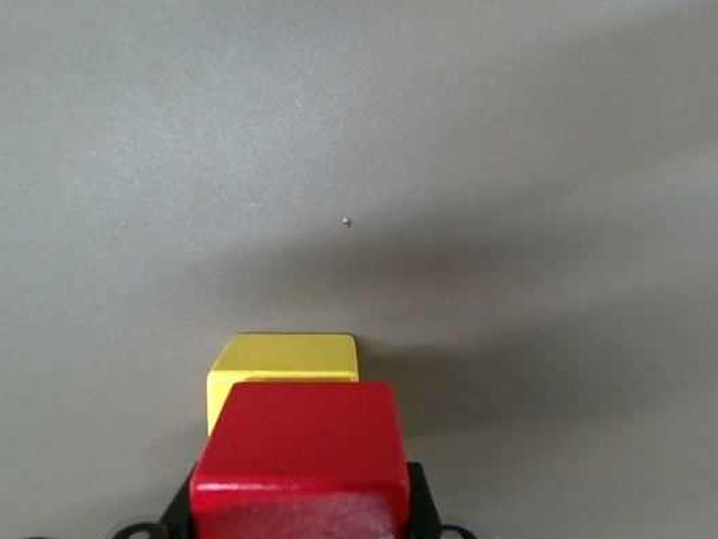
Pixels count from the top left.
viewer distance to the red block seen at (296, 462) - 12.1 cm
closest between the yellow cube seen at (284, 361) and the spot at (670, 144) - The yellow cube seen at (284, 361)
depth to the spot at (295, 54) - 19.5 cm
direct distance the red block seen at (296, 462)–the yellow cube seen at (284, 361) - 5.8 cm
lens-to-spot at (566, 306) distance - 21.6 cm
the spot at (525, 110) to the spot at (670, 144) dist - 5.9 cm
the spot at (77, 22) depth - 18.9 cm
